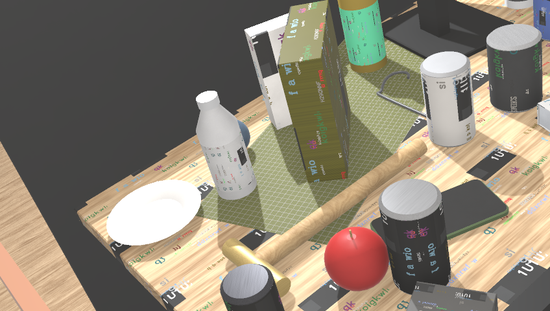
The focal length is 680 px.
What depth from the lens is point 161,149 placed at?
1.498m

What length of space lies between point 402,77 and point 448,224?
0.385m

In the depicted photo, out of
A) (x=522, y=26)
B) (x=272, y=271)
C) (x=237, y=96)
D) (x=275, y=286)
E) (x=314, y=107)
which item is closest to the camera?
(x=275, y=286)

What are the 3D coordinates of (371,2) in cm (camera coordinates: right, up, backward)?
(15.8, 25.2, -112.5)

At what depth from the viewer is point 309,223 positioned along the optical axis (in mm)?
872

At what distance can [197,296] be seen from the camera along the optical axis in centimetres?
84.7

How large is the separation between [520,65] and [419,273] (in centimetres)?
37.6

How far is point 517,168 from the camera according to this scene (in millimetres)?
899

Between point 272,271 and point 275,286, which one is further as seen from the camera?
point 272,271

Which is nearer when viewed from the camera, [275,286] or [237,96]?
[275,286]

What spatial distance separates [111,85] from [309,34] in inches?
23.17

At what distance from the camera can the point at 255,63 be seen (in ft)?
3.511

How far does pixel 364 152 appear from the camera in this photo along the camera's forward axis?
1.006 m

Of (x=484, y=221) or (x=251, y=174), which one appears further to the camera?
(x=251, y=174)

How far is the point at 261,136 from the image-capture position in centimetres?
110.8

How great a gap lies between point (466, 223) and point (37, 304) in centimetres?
49.5

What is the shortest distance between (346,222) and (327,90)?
0.570 ft

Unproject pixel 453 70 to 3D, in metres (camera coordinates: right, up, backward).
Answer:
(0.234, 0.112, -0.900)

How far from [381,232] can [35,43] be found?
29.89 inches

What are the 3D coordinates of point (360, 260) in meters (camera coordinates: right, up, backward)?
(0.094, -0.116, -0.750)

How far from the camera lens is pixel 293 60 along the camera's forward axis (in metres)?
0.868

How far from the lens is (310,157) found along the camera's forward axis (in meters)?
0.951

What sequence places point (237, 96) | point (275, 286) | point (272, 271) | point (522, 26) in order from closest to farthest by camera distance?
point (275, 286) < point (272, 271) < point (522, 26) < point (237, 96)
